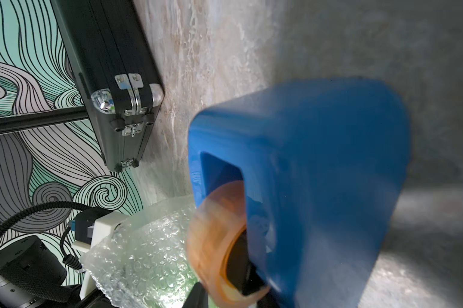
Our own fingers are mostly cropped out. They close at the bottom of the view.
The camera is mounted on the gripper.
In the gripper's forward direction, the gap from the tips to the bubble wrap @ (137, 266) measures 6 cm.
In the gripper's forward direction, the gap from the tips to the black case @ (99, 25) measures 15 cm.
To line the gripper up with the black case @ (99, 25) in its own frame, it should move 11 cm to the left and 12 cm up.
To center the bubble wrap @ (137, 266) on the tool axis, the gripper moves 8 cm to the left and 6 cm down.
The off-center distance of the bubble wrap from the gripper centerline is 8 cm to the left.
